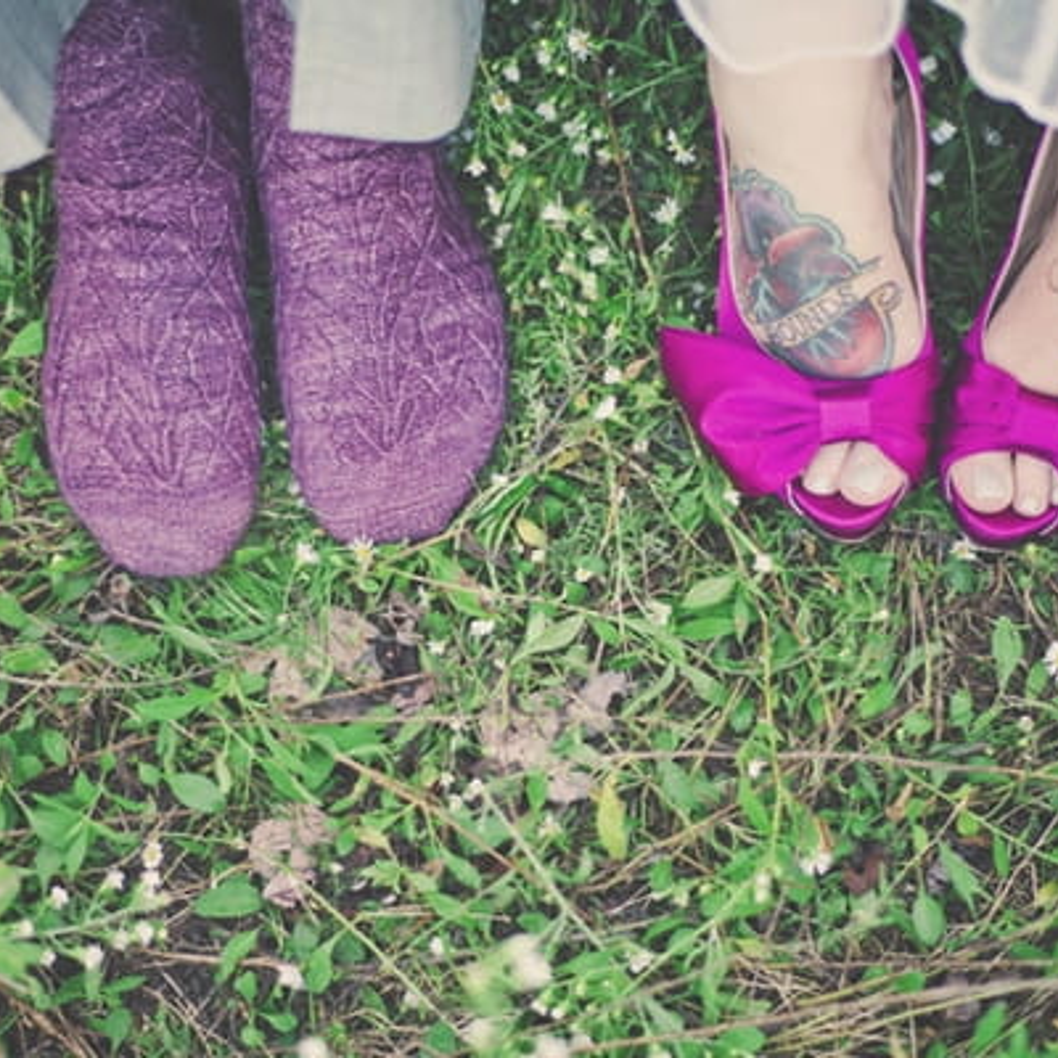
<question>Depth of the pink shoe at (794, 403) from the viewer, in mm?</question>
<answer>approximately 766 mm</answer>
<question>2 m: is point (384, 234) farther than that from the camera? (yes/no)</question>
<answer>no</answer>
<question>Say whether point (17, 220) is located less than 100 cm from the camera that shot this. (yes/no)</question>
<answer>yes</answer>
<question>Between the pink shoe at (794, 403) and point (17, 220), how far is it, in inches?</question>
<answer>approximately 14.5 in</answer>
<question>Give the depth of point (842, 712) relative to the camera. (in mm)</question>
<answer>approximately 792 mm</answer>
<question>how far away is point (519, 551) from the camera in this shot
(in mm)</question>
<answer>approximately 812 mm</answer>
